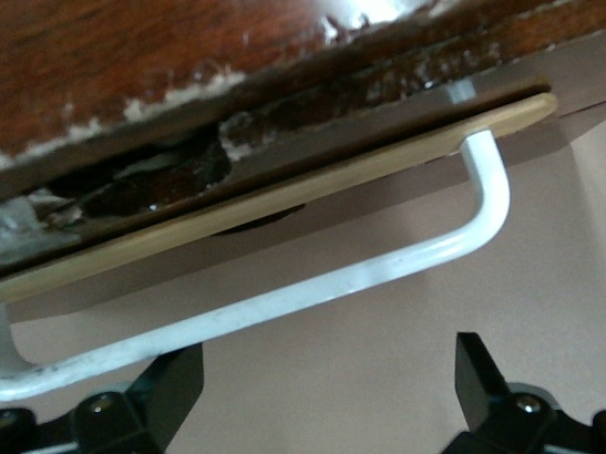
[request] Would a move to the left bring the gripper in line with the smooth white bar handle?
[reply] yep
